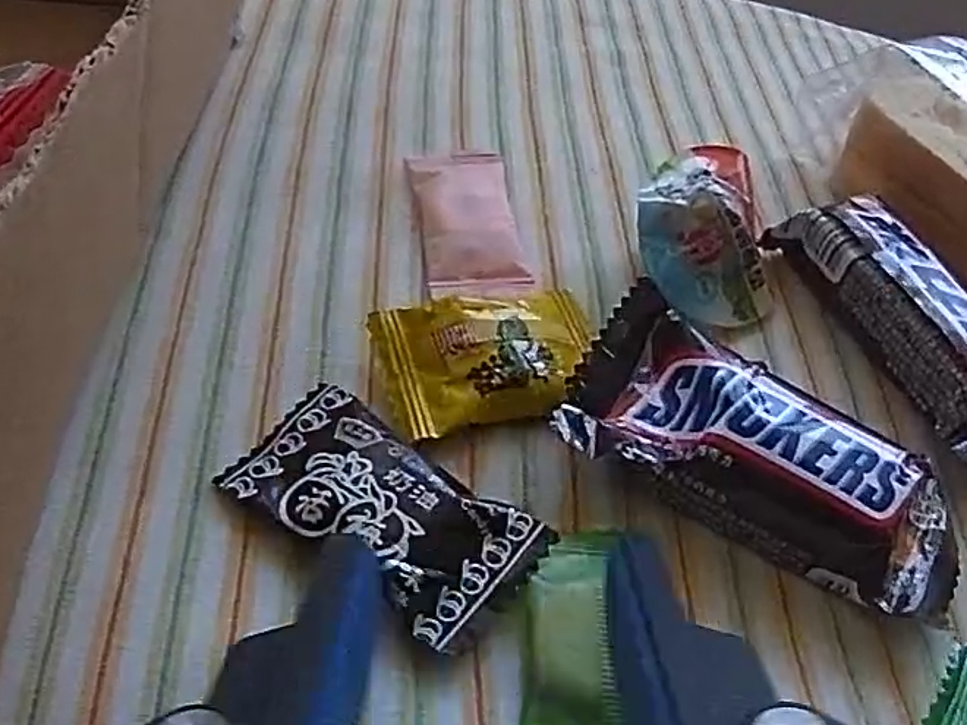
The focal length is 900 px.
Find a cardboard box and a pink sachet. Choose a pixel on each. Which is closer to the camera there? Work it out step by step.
Cardboard box: pixel (38, 295), depth ~ 10.9 cm
Pink sachet: pixel (466, 224), depth ~ 18.9 cm
Comparison: 10.9 < 18.9
Closer to the camera: cardboard box
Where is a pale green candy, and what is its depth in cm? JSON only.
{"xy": [573, 675], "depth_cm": 12.6}
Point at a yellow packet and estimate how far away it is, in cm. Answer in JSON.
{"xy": [478, 368], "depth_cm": 15.9}
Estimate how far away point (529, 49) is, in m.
0.251
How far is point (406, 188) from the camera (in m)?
0.201
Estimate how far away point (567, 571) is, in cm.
13.8
